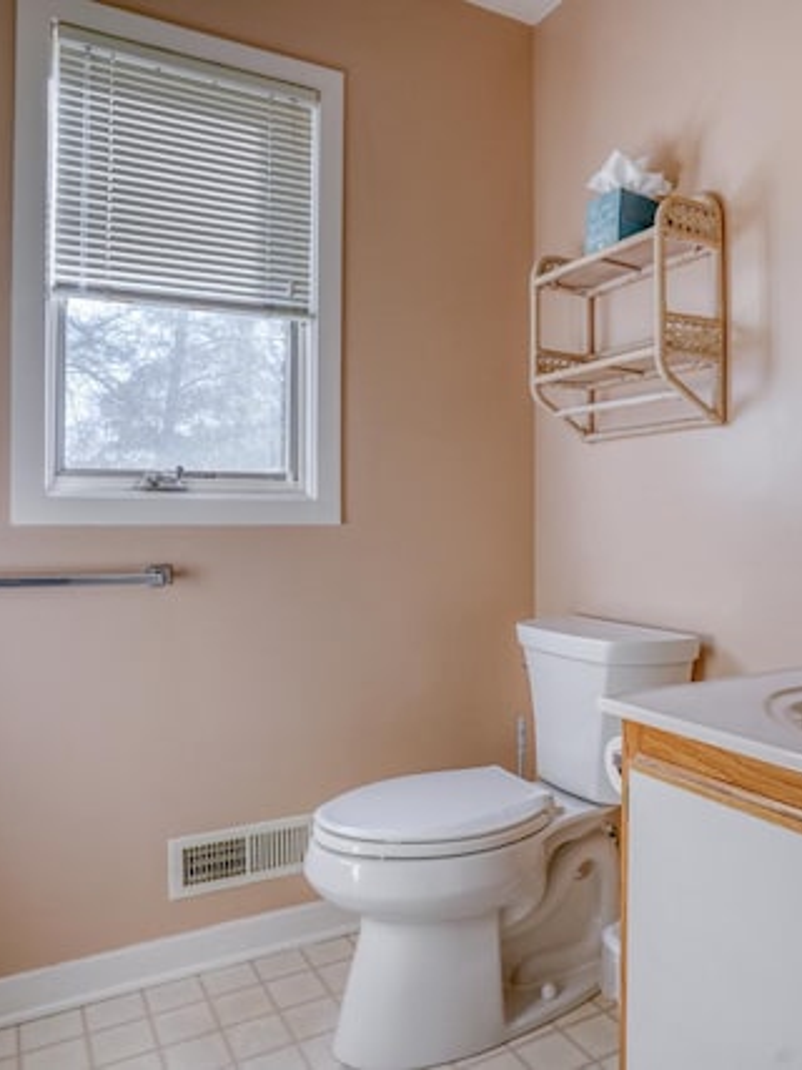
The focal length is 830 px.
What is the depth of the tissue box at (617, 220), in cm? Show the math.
Edges: (585, 220), (655, 220)
True size ~ 15.1 cm
Size in the image = 655 - 585 = 70 px
Distance = focal length * true size / size in the image = 830 * 15.1 / 70 = 179.0 cm
